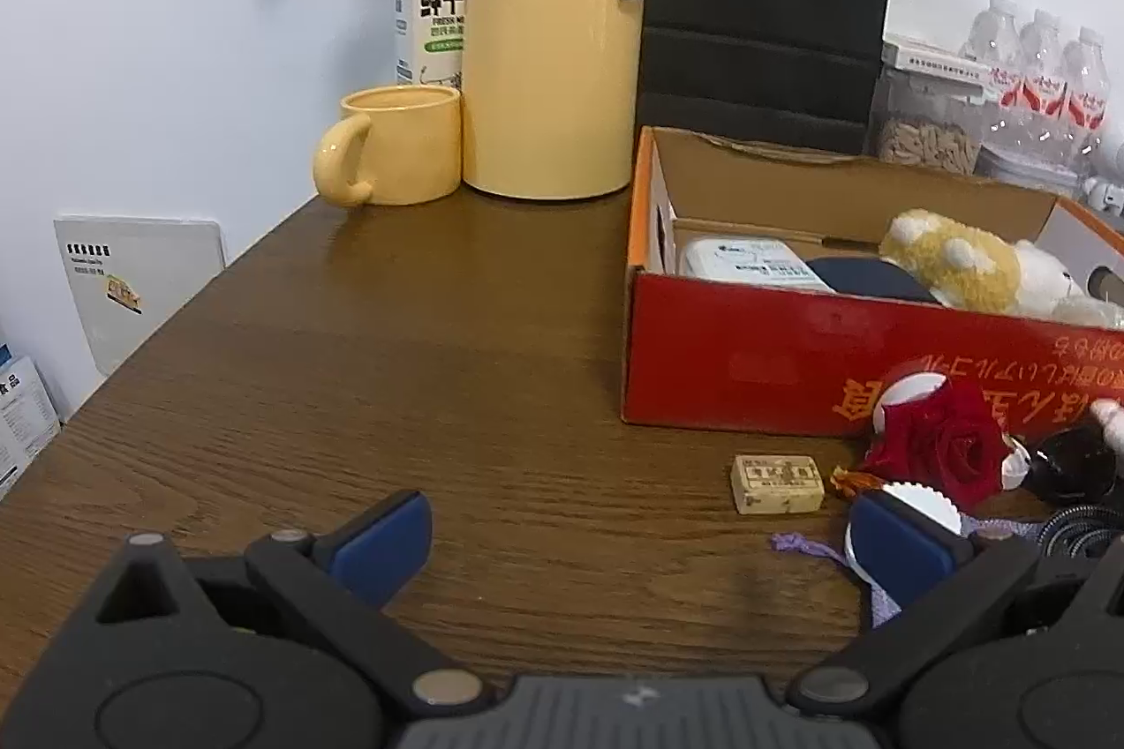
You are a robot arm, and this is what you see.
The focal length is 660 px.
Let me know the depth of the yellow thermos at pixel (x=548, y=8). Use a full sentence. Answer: The yellow thermos at pixel (x=548, y=8) appears at a camera distance of 42.3 centimeters.
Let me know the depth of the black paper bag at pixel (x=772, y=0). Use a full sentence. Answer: The black paper bag at pixel (x=772, y=0) appears at a camera distance of 54.4 centimeters.
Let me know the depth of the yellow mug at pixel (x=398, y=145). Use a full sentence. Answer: The yellow mug at pixel (x=398, y=145) appears at a camera distance of 45.0 centimeters.
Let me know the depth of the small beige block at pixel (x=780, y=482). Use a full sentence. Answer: The small beige block at pixel (x=780, y=482) appears at a camera distance of 23.6 centimeters.
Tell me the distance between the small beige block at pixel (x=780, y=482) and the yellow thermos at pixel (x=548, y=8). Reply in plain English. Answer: Straight-line distance, the small beige block at pixel (x=780, y=482) to the yellow thermos at pixel (x=548, y=8): 36.0 centimeters.
